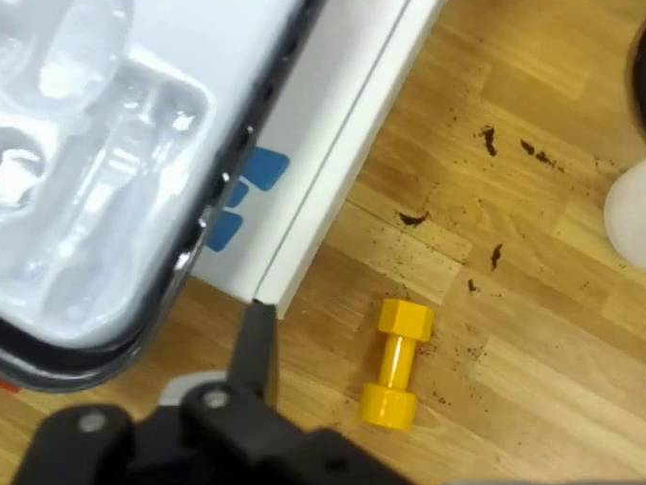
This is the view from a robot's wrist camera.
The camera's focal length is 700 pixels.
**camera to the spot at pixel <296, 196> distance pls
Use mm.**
291 mm

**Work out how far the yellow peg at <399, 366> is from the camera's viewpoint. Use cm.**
38.1 cm

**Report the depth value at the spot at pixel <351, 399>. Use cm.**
39.8 cm

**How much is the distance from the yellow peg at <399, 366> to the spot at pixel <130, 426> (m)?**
0.283 m

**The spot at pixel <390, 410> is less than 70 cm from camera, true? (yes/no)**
Yes

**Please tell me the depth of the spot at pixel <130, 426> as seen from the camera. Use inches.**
4.4 in

